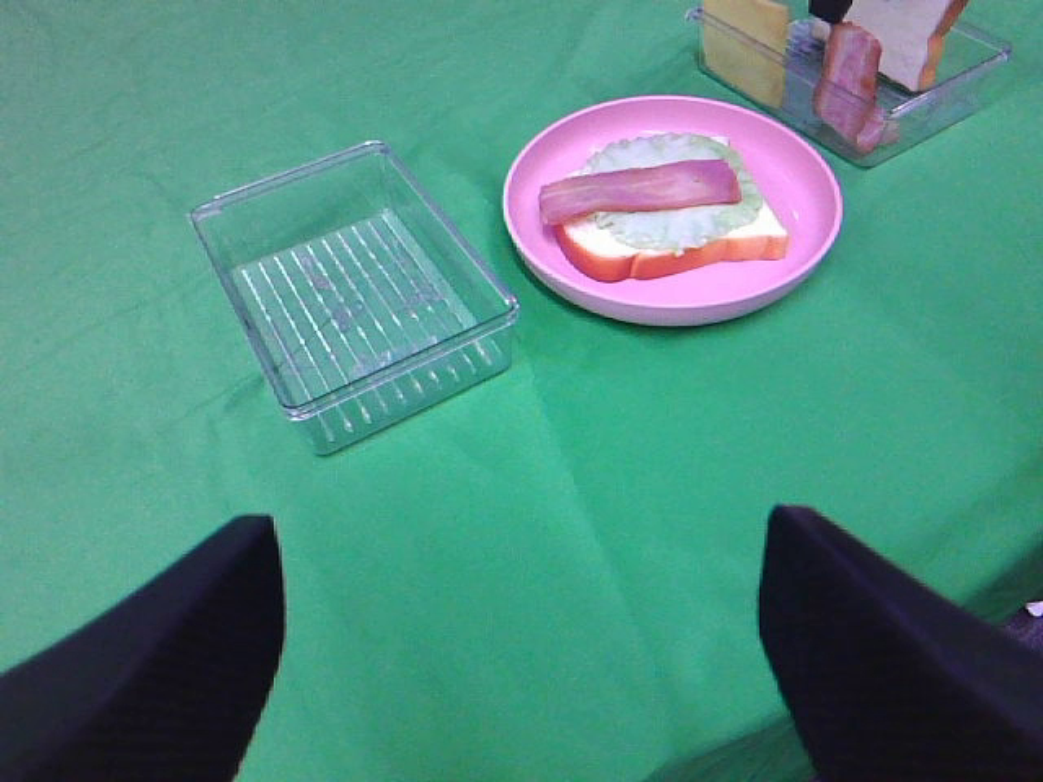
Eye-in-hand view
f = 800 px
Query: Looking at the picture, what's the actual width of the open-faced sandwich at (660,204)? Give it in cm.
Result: 13.8 cm
